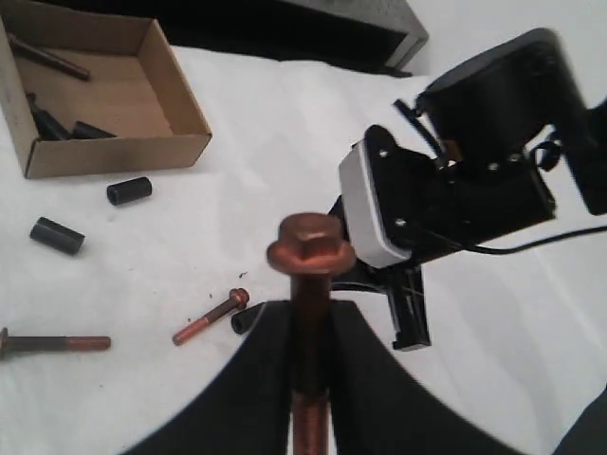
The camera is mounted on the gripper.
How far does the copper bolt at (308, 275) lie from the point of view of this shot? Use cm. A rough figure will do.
It's roughly 10 cm from the lens.

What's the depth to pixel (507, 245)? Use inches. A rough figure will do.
29 in from the camera.

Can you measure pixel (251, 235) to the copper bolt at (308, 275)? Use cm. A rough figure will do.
I get 37 cm.

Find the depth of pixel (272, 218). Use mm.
I'd say 492 mm.

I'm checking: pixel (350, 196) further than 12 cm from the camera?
yes

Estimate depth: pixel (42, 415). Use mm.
That's 293 mm.

